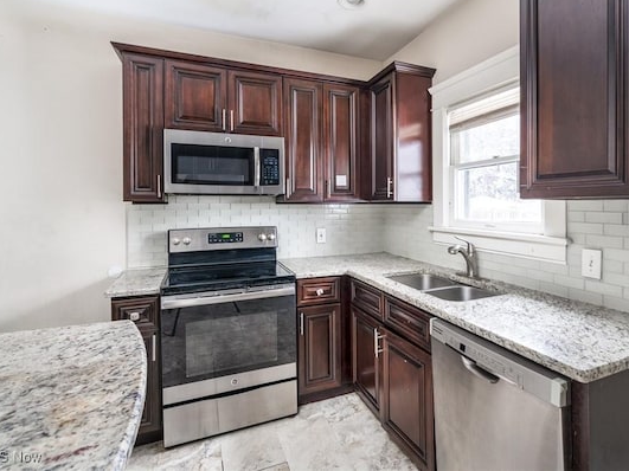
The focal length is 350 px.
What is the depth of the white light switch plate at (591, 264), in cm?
155.0
